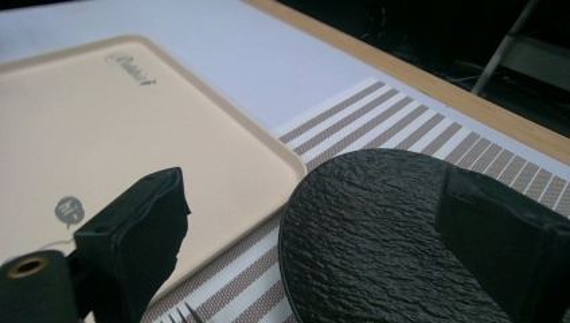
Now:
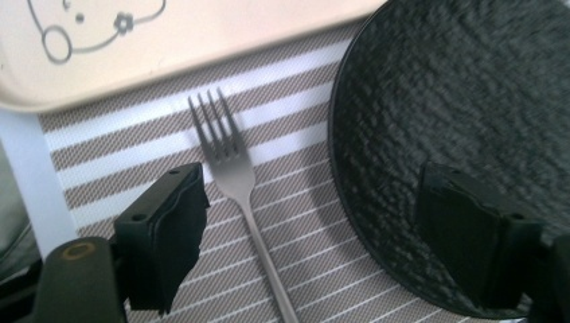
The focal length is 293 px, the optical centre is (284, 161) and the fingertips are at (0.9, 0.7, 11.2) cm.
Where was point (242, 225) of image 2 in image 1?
out of view
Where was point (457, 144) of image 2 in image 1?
[401, 265]
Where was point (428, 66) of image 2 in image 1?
[344, 220]
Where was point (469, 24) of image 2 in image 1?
[357, 183]
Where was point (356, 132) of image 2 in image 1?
[314, 291]
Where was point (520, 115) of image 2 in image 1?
[430, 223]
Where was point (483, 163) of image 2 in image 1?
[430, 272]
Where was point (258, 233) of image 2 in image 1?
out of view
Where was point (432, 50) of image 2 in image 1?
[341, 208]
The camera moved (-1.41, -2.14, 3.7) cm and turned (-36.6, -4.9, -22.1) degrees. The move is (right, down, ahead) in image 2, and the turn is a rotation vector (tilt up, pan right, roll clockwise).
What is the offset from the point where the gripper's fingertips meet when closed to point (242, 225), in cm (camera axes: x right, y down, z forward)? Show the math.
In image 1: out of view, so can't triangulate
Estimated depth ≈ 17.4 cm
Right of the camera = (x - centre x) · depth / focal length = (242 - 284) · 17.4 / 293 = -2.5 cm
Down from the camera = (y - centre y) · depth / focal length = (225 - 161) · 17.4 / 293 = 3.8 cm
Offset = (right, down, depth) - fingertips = (-2.5, 3.8, 17.4) - (0.9, 0.7, 11.2) = (-3.4, 3.1, 6.2) cm
Between the fingers? no
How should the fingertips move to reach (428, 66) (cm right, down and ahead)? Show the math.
In image 1: (344, 220)
Lens distortion: small
Without the rotation = (344, 220) rotated by (36.6, 4.9, 22.1) degrees = (385, 54)
Parallax in x = 385 - 428 = -43 px
Pixels from centre = 385 - 284 = 101 px
Depth = (focal length · move right - pixels from centre · move ahead) / parallax = (293 · (-1.41) - 101 · 3.7) / (-43) = (-413.13 - 373.7) / (-43) = -786.83 / (-43) = 18.3 cm
Right of the camera = (x - centre x) · depth / focal length = (428 - 284) · 18.3 / 293 = 9.0 cm
Down from the camera = (y - centre y) · depth / focal length = (66 - 161) · 18.3 / 293 = -5.9 cm
Offset = (right, down, depth) - fingertips = (9.0, -5.9, 18.3) - (0.9, 0.7, 11.2) = (8.1, -6.6, 7.1) cm
Between the fingers? no
